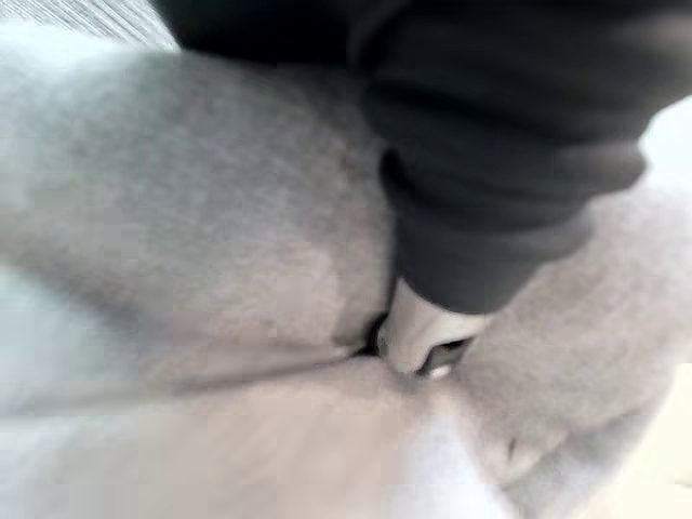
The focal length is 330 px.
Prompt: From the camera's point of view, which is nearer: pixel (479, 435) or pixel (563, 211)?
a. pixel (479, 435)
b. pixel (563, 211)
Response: b

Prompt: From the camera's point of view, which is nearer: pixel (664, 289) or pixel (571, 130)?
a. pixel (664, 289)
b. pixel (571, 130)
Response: b

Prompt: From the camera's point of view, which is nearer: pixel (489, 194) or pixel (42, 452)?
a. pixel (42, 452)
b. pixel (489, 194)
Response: b

